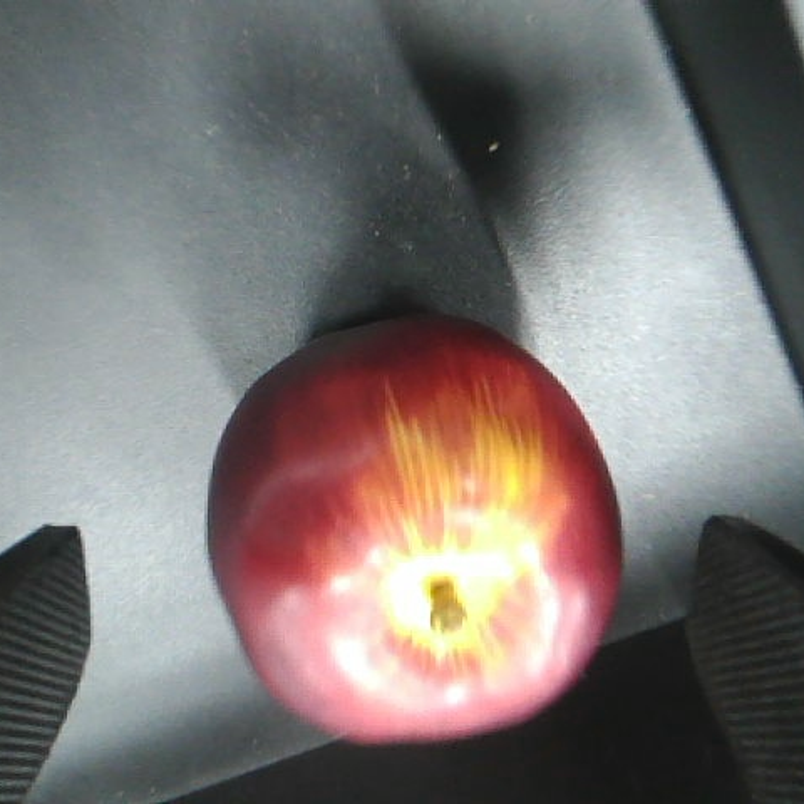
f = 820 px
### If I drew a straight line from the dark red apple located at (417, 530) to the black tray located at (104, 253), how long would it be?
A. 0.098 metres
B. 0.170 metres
A

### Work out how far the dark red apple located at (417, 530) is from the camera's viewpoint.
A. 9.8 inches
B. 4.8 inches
B

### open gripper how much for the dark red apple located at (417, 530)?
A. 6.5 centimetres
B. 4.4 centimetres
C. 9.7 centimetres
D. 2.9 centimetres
A

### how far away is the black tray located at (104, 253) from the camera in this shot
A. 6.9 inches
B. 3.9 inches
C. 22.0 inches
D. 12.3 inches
A

